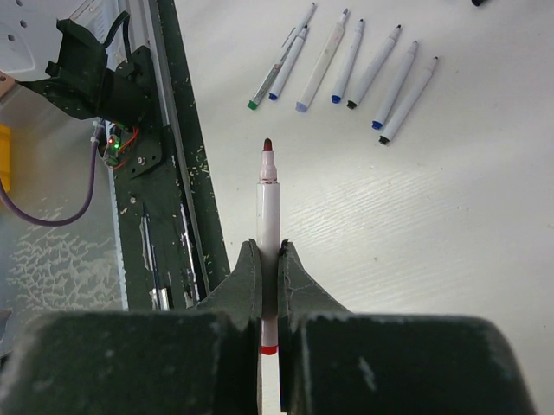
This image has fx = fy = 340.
> Estimate the camera's range to point <457, 271>.
25.5 centimetres
> farther from camera: point <451, 124> or point <165, 88>?
Point <165, 88>
> Determine the distance from point <315, 27> to point <451, 124>.
18.1 centimetres
> Looking at this photo, what's the depth of point <148, 105>?
45.6 centimetres
